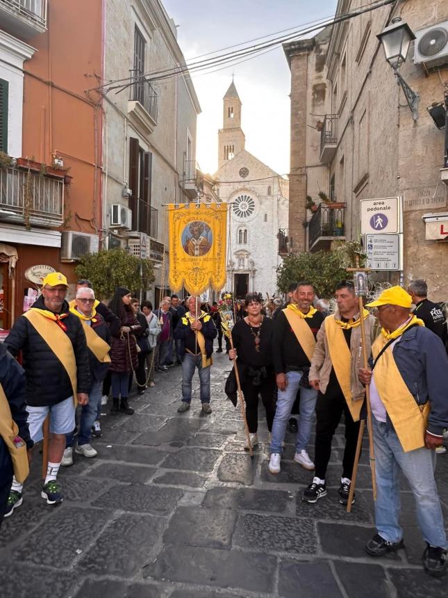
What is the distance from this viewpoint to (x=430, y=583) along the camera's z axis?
251 cm

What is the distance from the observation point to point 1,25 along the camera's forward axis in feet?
29.9

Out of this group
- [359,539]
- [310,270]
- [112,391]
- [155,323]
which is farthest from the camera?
[310,270]

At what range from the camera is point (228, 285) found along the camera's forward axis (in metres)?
55.4

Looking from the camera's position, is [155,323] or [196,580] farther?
[155,323]

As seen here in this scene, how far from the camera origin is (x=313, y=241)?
53.8 ft

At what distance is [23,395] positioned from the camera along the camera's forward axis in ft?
7.53

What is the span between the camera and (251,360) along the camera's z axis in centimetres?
470

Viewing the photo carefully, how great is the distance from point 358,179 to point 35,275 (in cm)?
926

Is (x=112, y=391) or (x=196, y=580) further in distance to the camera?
(x=112, y=391)

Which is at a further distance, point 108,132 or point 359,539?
point 108,132

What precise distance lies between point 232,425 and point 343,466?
2.27 metres

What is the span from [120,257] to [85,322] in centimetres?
615

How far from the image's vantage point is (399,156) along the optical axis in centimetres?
820

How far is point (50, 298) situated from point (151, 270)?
8.17 meters

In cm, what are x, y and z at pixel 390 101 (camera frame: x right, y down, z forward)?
(360, -425, 884)

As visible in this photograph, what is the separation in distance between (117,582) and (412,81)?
30.4ft

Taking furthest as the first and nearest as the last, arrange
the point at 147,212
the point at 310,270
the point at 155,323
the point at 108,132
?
the point at 147,212
the point at 108,132
the point at 310,270
the point at 155,323

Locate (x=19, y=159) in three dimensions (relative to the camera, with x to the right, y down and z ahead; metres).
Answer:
(-4.57, -3.11, 9.13)

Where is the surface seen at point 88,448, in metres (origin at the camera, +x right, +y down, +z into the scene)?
(-1.47, 1.63, 4.46)

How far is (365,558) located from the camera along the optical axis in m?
2.74

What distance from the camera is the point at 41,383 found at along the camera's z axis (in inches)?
136

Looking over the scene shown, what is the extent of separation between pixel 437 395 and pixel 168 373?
7.74m
